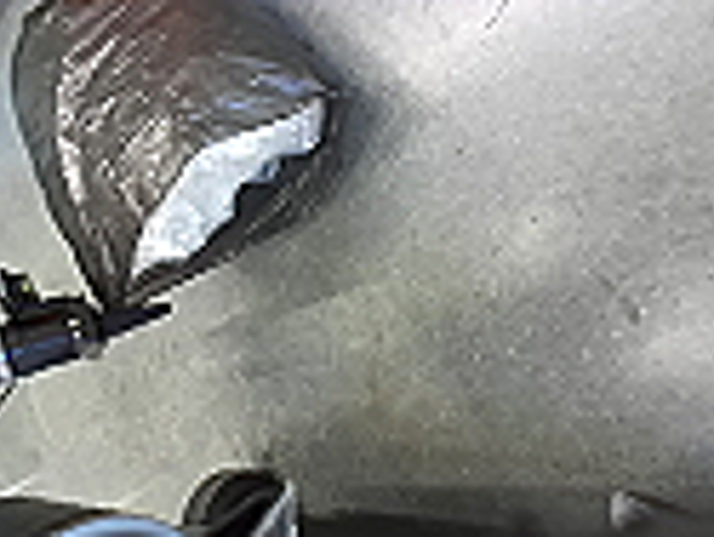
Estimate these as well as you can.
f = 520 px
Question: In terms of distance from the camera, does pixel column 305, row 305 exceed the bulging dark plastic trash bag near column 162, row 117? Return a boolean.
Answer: True

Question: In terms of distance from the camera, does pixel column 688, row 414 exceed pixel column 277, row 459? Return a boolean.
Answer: False

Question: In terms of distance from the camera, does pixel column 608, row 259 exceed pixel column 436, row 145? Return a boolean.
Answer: False

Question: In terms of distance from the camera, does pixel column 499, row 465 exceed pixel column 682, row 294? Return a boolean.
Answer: True

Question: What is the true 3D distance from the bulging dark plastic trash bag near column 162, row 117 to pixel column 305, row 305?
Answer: 27.5cm

